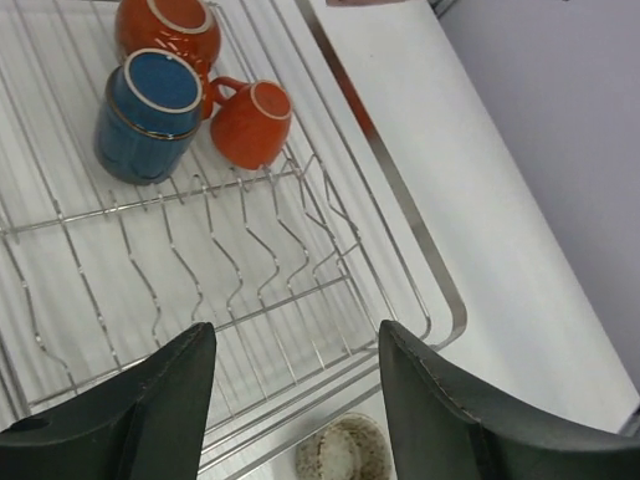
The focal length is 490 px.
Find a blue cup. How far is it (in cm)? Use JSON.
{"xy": [149, 118], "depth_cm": 30.7}
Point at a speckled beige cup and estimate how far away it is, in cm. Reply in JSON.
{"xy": [344, 460], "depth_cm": 39.8}
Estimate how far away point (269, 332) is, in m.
0.40
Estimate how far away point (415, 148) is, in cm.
60.4
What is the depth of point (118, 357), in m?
0.33
